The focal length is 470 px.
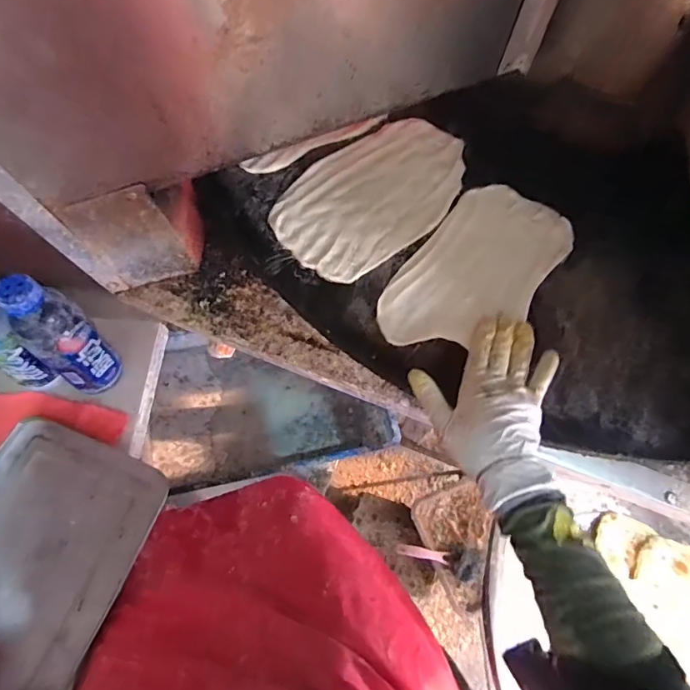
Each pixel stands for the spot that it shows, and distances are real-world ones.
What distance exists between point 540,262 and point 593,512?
55.6cm

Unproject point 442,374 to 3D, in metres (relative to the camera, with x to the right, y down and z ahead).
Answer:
(0.103, 0.032, 0.501)

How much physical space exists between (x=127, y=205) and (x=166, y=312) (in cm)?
17.1

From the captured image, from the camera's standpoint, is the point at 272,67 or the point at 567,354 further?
the point at 567,354

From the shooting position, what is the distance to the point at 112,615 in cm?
52.1

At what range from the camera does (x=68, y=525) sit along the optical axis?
54.4 centimetres

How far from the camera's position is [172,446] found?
88.2cm

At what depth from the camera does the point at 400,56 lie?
1.412 ft

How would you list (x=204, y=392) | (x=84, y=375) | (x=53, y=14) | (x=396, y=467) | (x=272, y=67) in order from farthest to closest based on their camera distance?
(x=396, y=467) > (x=204, y=392) > (x=84, y=375) > (x=272, y=67) > (x=53, y=14)

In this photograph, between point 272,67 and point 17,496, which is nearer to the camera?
point 272,67

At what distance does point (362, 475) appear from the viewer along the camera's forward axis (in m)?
1.371

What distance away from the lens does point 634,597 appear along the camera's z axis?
2.545 ft

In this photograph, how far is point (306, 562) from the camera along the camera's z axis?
0.550 m

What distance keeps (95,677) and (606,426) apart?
0.598 m

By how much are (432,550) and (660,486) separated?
25.10 inches

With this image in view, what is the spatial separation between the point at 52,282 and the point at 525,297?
61.14 inches

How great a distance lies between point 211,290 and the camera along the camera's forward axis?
1.994 feet

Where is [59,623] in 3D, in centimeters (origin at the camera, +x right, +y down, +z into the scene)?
(-31.7, 31.0, 50.7)

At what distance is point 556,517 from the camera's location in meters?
0.377

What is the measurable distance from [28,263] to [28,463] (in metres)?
1.139

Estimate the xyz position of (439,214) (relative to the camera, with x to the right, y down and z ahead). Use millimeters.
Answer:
(110, -152, 555)

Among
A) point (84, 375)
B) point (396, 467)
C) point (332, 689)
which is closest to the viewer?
point (332, 689)

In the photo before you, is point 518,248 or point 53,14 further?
point 518,248
